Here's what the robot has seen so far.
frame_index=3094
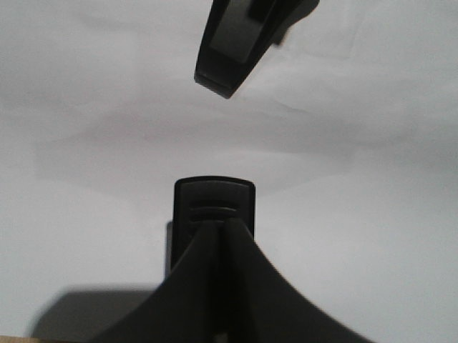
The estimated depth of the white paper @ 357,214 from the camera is 21.9 centimetres.
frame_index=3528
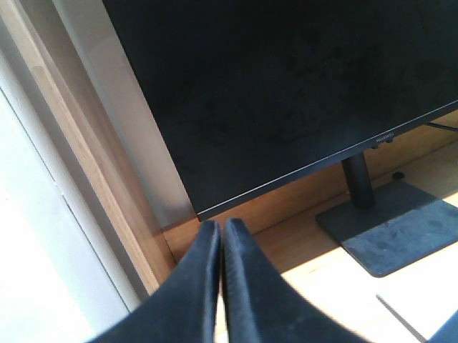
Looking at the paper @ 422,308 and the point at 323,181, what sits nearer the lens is the paper @ 422,308.
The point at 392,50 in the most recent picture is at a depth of 43.8 centimetres.
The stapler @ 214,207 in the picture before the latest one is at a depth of 12.9 centimetres.
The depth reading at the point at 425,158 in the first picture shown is 24.0 centimetres.
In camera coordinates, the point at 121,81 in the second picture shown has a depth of 57.5 centimetres.
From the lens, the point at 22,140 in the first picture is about 23.3 centimetres away.
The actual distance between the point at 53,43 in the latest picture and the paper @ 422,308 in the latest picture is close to 50.0 centimetres.
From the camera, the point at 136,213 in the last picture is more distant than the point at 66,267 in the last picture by 5.8 centimetres.
